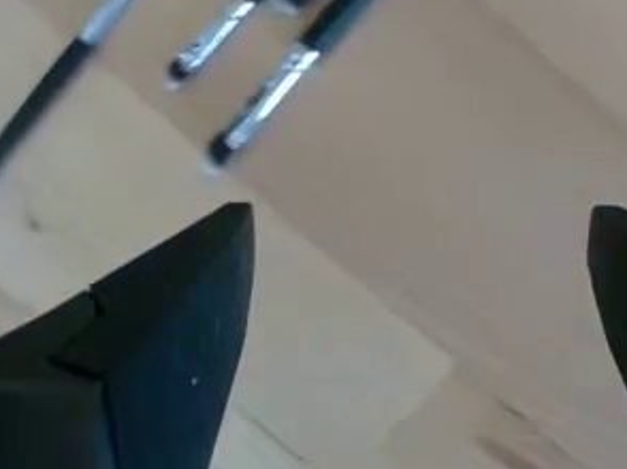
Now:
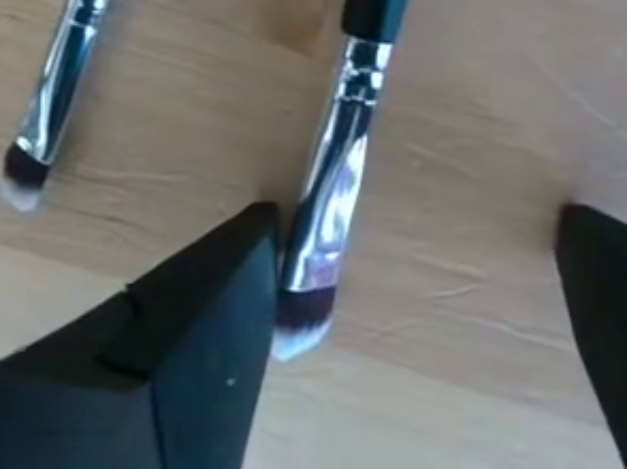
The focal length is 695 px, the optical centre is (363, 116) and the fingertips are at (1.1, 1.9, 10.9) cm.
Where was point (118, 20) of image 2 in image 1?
[245, 22]
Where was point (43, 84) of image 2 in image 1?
[203, 37]
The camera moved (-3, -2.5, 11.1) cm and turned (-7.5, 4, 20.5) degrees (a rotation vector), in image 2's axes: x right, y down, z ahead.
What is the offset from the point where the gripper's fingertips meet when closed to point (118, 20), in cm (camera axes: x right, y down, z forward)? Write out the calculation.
In image 1: (245, 22)
Lens distortion: small, but the point shifts too little to triangulate reliably
Estimated depth ≈ 9.6 cm
Right of the camera = (x - centre x) * depth / focal length = (118 - 363) * 9.6 / 695 = -3.4 cm
Down from the camera = (y - centre y) * depth / focal length = (20 - 116) * 9.6 / 695 = -1.3 cm
Offset = (right, down, depth) - fingertips = (-3.4, -1.3, 9.6) - (1.1, 1.9, 10.9) = (-4.5, -3.2, -1.3) cm
Is that point where the fingertips would close? no
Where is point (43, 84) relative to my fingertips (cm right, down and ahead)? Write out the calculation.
In image 1: (203, 37)
Lens distortion: small
With the camera's turn undone = (203, 37) rotated by (7.5, -4, -20.5) degrees = (114, 15)
Shift in x = 114 - 43 = 71 px
Pixels from centre = 114 - 363 = -249 px
Depth = (focal length * move right - pixels from centre * move ahead) / shift = (695 * (-3) - (-249) * 11.1) / 71 = (-2085 - (-2763.9)) / 71 = 678.9 / 71 = 9.6 cm
Right of the camera = (x - centre x) * depth / focal length = (43 - 363) * 9.6 / 695 = -4.4 cm
Down from the camera = (y - centre y) * depth / focal length = (84 - 116) * 9.6 / 695 = -0.4 cm
Offset = (right, down, depth) - fingertips = (-4.4, -0.4, 9.6) - (1.1, 1.9, 10.9) = (-5.5, -2.3, -1.3) cm
Is that point where the fingertips would close? no
